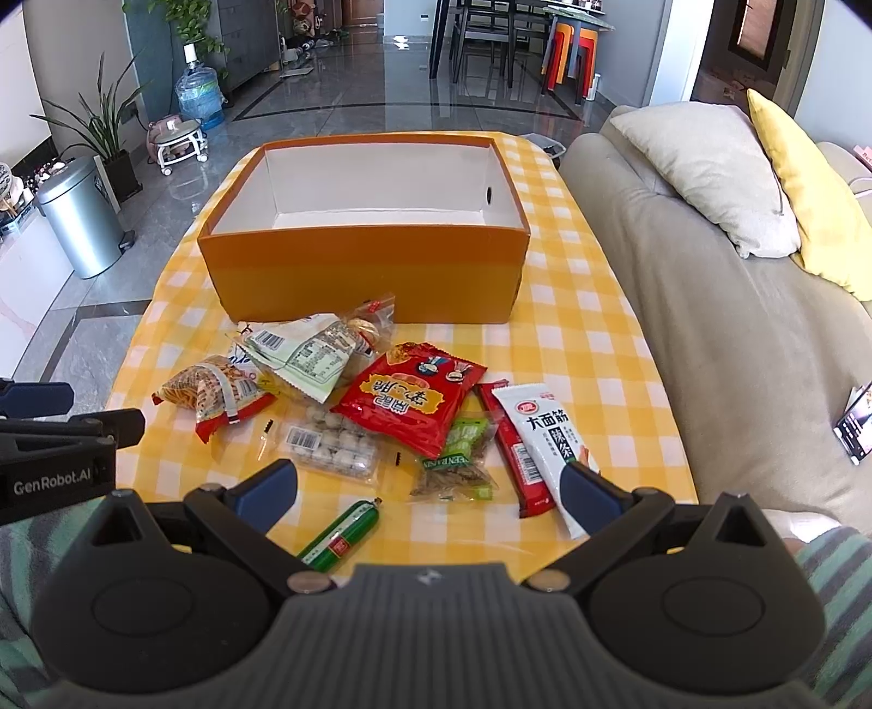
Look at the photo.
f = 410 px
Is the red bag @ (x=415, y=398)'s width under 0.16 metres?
Yes.
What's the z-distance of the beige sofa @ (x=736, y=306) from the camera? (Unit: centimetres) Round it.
Approximately 47 centimetres.
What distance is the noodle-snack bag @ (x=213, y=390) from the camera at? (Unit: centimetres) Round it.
The camera is 30 centimetres from the noodle-snack bag @ (x=213, y=390).
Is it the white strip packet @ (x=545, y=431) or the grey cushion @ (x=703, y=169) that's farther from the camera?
I think the grey cushion.
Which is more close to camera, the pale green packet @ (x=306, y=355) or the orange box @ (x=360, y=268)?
I'd say the pale green packet.
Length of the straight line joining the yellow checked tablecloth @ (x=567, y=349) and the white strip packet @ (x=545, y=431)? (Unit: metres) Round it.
Just about 0.11 metres.
